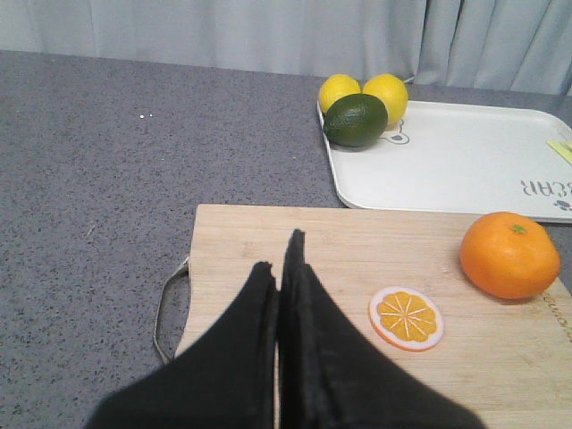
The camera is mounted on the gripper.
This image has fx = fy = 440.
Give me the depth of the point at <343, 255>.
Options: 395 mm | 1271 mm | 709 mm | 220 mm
395 mm
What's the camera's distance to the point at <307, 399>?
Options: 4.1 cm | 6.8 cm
6.8 cm
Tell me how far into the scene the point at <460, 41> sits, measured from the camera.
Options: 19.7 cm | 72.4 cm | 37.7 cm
72.4 cm
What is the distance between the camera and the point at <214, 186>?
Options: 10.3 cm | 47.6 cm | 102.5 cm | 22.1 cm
47.6 cm
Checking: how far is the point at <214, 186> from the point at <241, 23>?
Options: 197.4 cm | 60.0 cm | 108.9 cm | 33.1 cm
33.1 cm
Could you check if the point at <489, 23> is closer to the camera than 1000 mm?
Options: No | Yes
Yes
